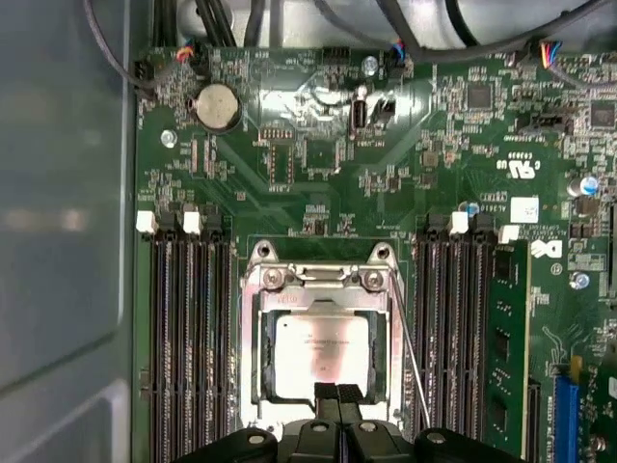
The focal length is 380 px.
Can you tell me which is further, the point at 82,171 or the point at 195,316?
the point at 195,316

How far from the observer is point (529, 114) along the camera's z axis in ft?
0.584

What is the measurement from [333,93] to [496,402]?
0.158 metres

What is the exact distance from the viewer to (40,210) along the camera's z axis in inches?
4.84

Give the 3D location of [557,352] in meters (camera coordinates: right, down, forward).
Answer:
(0.118, 0.055, 0.179)

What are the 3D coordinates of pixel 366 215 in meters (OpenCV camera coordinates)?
(0.027, -0.010, 0.180)

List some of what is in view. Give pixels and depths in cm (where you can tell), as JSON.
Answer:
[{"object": "cpu cover", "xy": [253, 329], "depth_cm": 17.9}, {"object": "thin wire lever", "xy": [415, 367]}]

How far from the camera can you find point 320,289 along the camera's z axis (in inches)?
6.82

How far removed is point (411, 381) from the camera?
17.8cm

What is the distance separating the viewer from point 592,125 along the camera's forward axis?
0.581ft

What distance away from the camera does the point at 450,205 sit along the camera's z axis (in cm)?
17.9

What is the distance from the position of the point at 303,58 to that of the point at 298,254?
9.3 centimetres

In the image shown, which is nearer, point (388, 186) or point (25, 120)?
point (25, 120)

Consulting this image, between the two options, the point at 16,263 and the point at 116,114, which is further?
the point at 116,114

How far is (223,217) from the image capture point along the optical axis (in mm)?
181

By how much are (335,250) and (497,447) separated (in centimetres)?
11.1

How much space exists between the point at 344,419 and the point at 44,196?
0.121 m

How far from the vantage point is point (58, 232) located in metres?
0.132
